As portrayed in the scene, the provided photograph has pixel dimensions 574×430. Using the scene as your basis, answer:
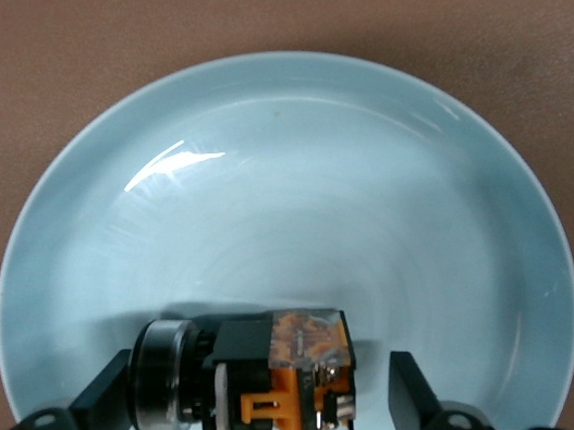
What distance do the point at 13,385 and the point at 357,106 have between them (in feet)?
0.462

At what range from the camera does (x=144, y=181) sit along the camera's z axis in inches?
5.33

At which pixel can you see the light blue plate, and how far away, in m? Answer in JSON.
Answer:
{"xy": [298, 188], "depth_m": 0.138}

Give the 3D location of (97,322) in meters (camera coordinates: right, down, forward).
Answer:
(-0.066, 0.037, 0.146)

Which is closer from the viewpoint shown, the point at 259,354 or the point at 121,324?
the point at 259,354

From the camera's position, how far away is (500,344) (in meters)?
0.148

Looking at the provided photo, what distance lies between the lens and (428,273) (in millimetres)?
145

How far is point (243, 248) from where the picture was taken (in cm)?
14.3

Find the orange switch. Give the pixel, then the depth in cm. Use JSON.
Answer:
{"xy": [278, 385], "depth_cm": 12.0}

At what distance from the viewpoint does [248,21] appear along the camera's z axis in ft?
0.433

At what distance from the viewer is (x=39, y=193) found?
0.123 m

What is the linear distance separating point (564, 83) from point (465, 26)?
38 mm

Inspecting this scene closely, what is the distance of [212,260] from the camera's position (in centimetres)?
14.4

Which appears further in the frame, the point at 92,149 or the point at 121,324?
the point at 121,324

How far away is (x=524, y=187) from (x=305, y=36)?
0.270ft

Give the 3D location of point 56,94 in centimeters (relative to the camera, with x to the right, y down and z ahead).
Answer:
(-7.5, -3.9, 13.6)

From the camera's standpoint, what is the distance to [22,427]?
0.103 meters
